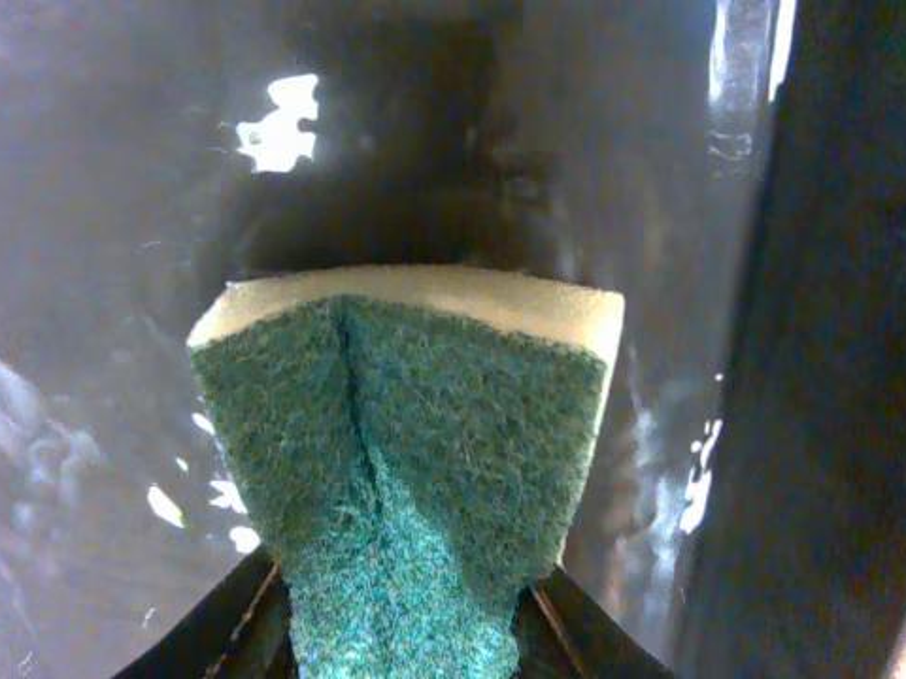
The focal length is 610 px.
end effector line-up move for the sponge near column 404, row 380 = Right 0.001 m, then up 0.035 m
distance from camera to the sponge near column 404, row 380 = 0.075 m
